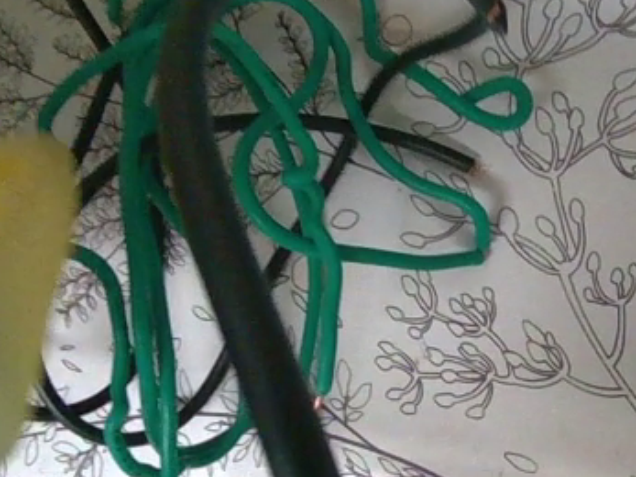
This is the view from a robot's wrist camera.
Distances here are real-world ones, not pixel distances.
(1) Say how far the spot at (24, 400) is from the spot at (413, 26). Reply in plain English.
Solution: Roughly 104mm.
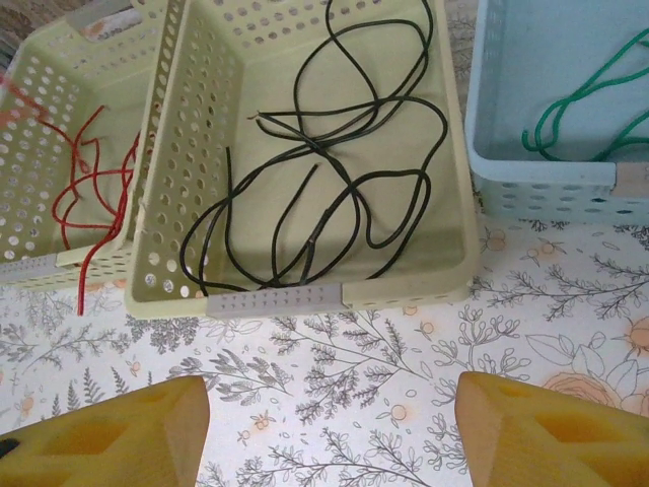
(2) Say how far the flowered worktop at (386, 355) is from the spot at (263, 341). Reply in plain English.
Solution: Roughly 93mm.
